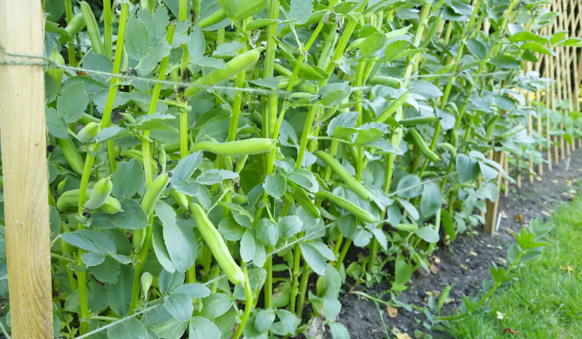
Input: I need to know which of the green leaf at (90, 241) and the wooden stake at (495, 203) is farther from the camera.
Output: It's the wooden stake.
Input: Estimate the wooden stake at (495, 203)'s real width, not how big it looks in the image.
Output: Approximately 1.8 inches.
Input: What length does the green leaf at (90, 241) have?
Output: 3.5 inches, roughly.
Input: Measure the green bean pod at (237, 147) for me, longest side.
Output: That's around 5.3 inches.
